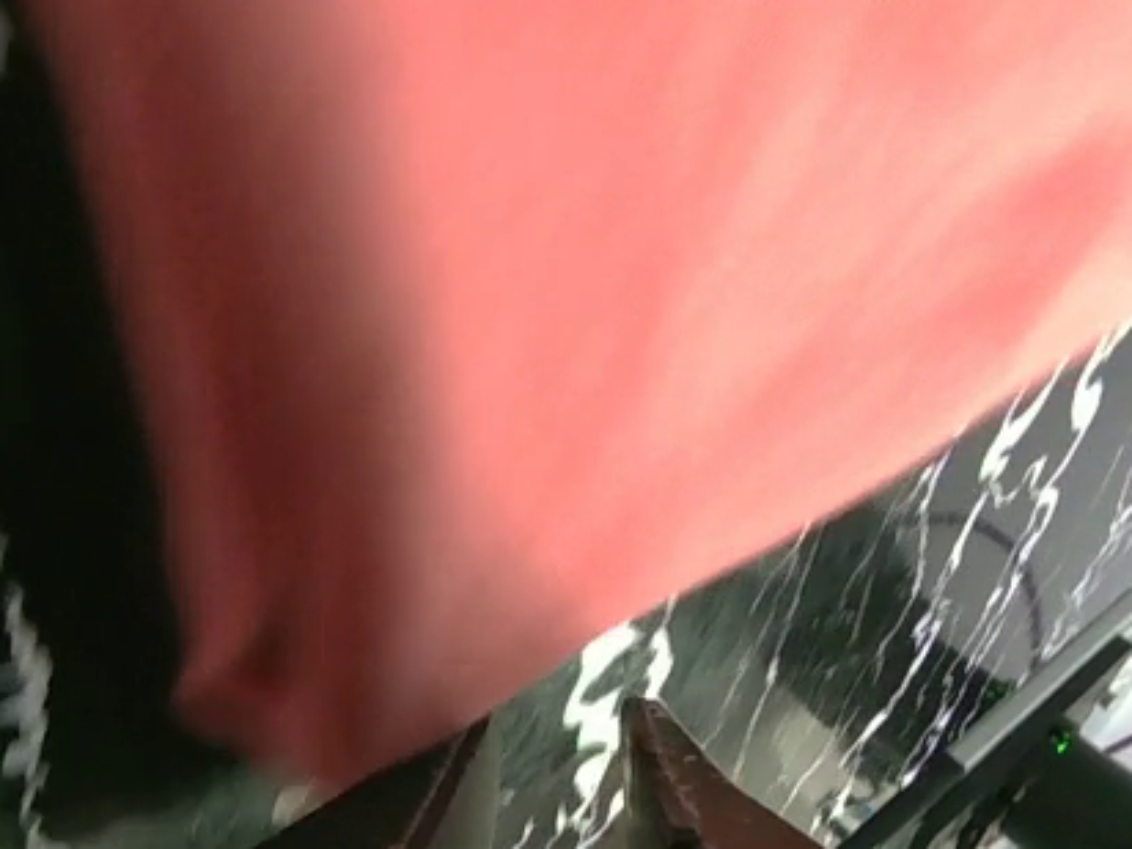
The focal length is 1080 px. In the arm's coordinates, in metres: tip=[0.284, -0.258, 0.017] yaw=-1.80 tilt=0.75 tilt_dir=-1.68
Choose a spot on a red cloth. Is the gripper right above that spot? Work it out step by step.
Red cloth: pixel (561, 254)
Spot straight below the gripper: (519, 700)
Error right in the picture ≈ 0.007 m
Error up in the picture ≈ 0.066 m
Picture right, in the arm's axes = (cos(yaw), sin(yaw)) = (cos(-1.80), sin(-1.80)) = (-0.227, -0.974)
Picture up, in the arm's axes = (-sin(yaw), cos(yaw)) = (0.974, -0.227)
Move = error right · picture right + error up · picture up = 0.007 · (-0.227, -0.974) + 0.066 · (0.974, -0.227) = (0.063, -0.022) m
New position = tip + move = (0.284, -0.258) + (0.063, -0.022) = (0.347, -0.280) m
Length of the move = √(0.063² + (-0.022)²) = 0.067 m
Lined up (within 0.02 m)? 0.067 ≥ 0.02, so no
